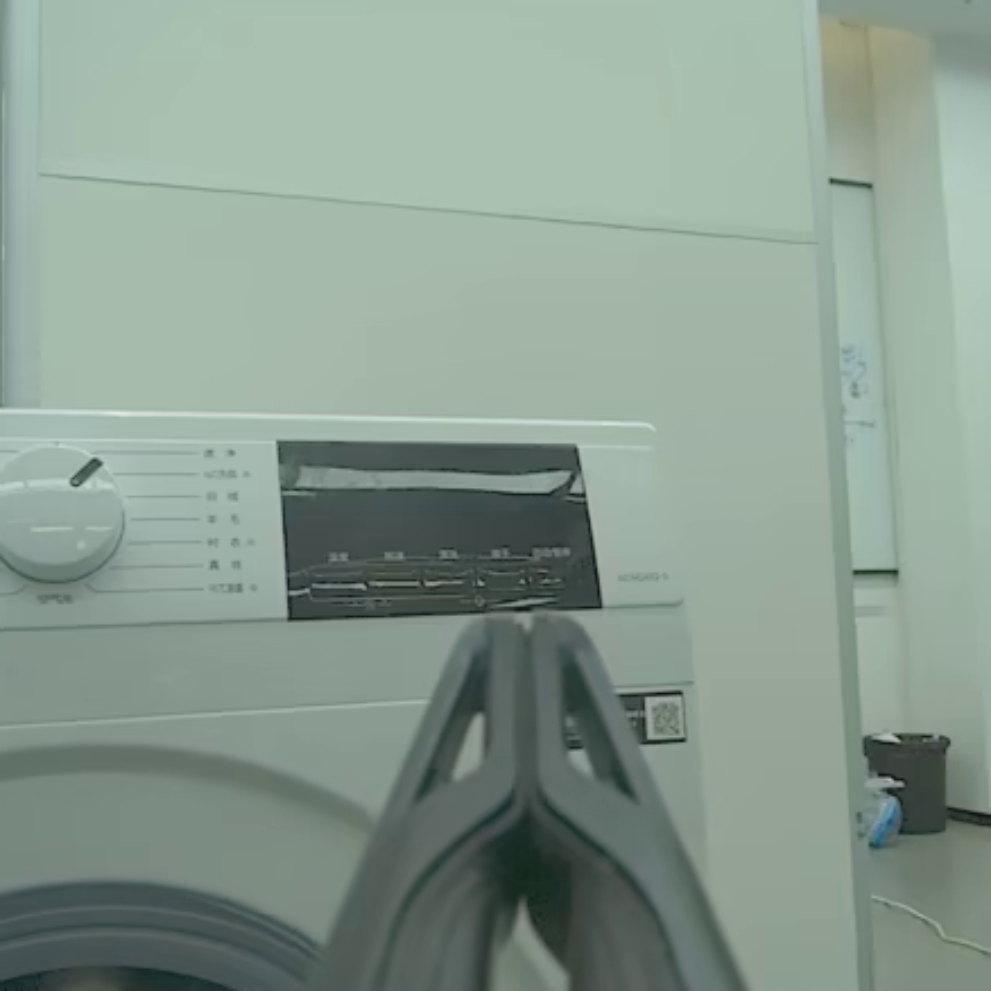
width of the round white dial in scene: 2 inches
